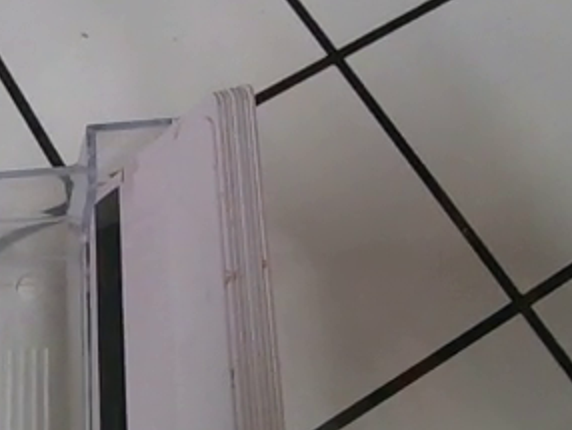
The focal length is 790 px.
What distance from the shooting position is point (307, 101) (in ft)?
0.875

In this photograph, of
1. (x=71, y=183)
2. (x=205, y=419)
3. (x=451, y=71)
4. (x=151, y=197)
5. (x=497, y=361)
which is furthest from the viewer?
(x=451, y=71)

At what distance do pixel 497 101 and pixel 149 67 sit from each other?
0.117 metres

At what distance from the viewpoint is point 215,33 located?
27.0 cm

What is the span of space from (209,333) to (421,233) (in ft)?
0.472

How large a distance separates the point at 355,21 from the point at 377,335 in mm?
109

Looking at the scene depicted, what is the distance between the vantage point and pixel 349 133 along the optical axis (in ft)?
0.870

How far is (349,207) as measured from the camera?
256mm

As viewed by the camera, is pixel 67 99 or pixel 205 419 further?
pixel 67 99

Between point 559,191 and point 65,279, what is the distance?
0.173 m

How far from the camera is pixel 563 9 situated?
0.963 feet

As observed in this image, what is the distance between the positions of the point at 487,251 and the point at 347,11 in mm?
94

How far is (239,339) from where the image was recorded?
0.121 metres

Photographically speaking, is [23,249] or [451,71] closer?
[23,249]

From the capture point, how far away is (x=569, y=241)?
264mm

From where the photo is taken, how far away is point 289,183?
25.6 centimetres

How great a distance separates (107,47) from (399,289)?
4.89 inches

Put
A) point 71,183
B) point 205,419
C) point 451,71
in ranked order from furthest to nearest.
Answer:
point 451,71, point 71,183, point 205,419

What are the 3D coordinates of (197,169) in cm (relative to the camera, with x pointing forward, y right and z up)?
(13.4, -1.5, 0.8)

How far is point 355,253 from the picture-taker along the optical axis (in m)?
0.252

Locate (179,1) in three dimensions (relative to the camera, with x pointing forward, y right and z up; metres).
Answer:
(0.273, -0.037, 0.074)

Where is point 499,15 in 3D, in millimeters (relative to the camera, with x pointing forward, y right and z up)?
(289, 73, 69)
